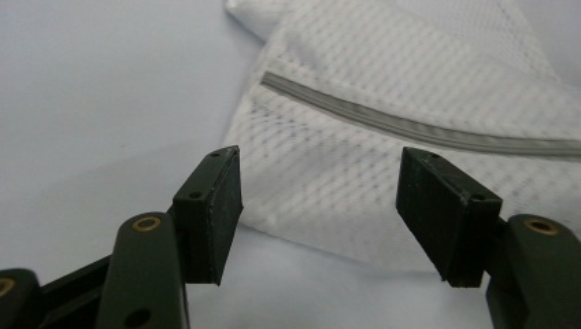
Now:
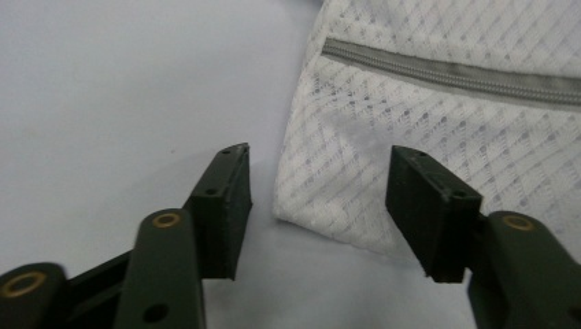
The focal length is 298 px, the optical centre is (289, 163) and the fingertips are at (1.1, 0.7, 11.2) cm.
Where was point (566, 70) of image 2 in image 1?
[425, 119]
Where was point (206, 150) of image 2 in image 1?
[154, 148]
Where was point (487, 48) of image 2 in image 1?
[378, 97]
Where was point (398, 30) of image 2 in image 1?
[319, 74]
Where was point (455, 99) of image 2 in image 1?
[355, 129]
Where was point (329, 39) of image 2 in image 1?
[267, 73]
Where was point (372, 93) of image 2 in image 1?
[296, 118]
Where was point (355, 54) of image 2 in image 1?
[286, 87]
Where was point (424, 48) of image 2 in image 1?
[337, 90]
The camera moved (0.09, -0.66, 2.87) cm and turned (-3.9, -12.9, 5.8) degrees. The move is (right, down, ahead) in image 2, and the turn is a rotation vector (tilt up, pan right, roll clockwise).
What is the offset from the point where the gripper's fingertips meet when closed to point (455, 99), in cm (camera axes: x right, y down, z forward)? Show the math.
In image 1: (355, 129)
Lens distortion: small
With the camera's turn undone = (355, 129) rotated by (3.9, 12.9, -5.8) degrees = (426, 94)
Disparity in x = 426 - 455 = -29 px
Pixels from centre = 426 - 289 = 137 px
Depth = (focal length * move right - pixels from centre * move ahead) / disparity = (298 * 0.09 - 137 * 2.87) / (-29) = (26.82 - 393.19) / (-29) = -366.37 / (-29) = 12.6 cm
Right of the camera = (x - centre x) * depth / focal length = (455 - 289) * 12.6 / 298 = 7.0 cm
Down from the camera = (y - centre y) * depth / focal length = (99 - 163) * 12.6 / 298 = -2.7 cm
Offset = (right, down, depth) - fingertips = (7.0, -2.7, 12.6) - (1.1, 0.7, 11.2) = (5.9, -3.4, 1.4) cm
Is that point where the fingertips would close? no
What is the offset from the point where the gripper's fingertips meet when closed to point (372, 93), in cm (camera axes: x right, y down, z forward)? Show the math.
In image 1: (296, 118)
Lens distortion: small
With the camera's turn undone = (296, 118) rotated by (3.9, 12.9, -5.8) degrees = (359, 91)
Disparity in x = 359 - 372 = -13 px
Pixels from centre = 359 - 289 = 70 px
Depth = (focal length * move right - pixels from centre * move ahead) / disparity = (298 * 0.09 - 70 * 2.87) / (-13) = (26.82 - 200.9) / (-13) = -174.08 / (-13) = 13.4 cm
Right of the camera = (x - centre x) * depth / focal length = (372 - 289) * 13.4 / 298 = 3.7 cm
Down from the camera = (y - centre y) * depth / focal length = (93 - 163) * 13.4 / 298 = -3.1 cm
Offset = (right, down, depth) - fingertips = (3.7, -3.1, 13.4) - (1.1, 0.7, 11.2) = (2.6, -3.8, 2.2) cm
Is that point where the fingertips would close? no
